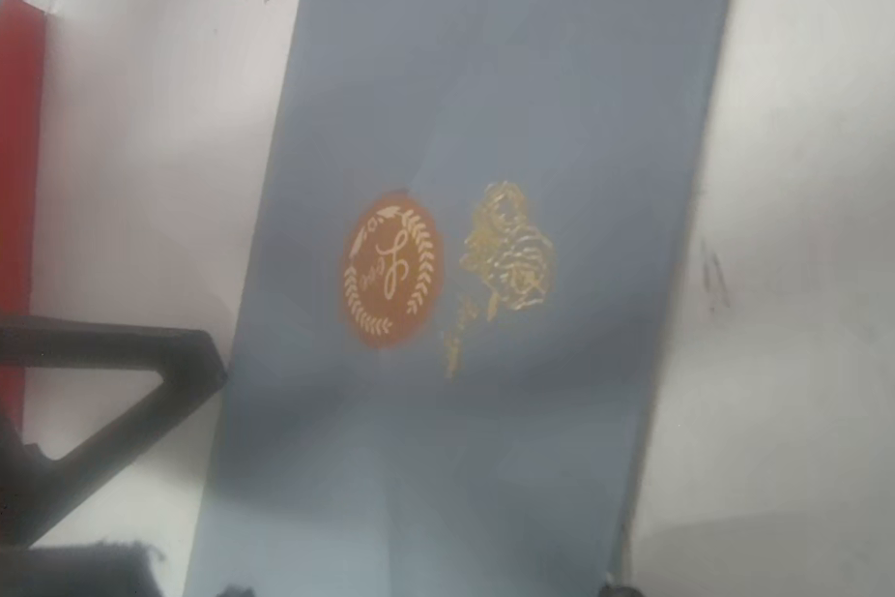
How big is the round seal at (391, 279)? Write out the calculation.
Actual span ≈ 2.9 cm
Endpoints: (391, 193), (391, 344)
Apparent span = 344 − 193 = 151 px
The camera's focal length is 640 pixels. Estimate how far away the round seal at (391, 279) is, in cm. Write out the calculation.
Distance from the camera = focal length × actual span / apparent span = 640 × 2.9 / 151 = 12.3 cm
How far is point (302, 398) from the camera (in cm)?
14.6
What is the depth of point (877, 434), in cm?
7.8
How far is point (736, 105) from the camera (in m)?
0.093
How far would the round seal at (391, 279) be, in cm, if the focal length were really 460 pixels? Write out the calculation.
Distance from the camera = focal length × actual span / apparent span = 460 × 2.9 / 151 = 8.8 cm
